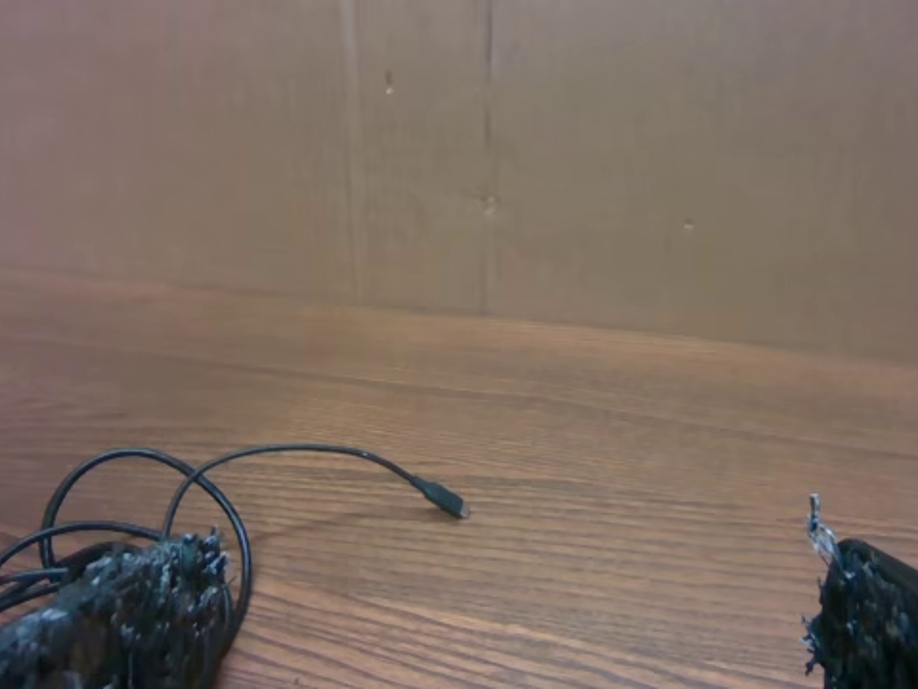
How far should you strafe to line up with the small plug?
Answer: 5.4 centimeters left
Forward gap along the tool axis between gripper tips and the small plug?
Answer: 23.6 centimeters
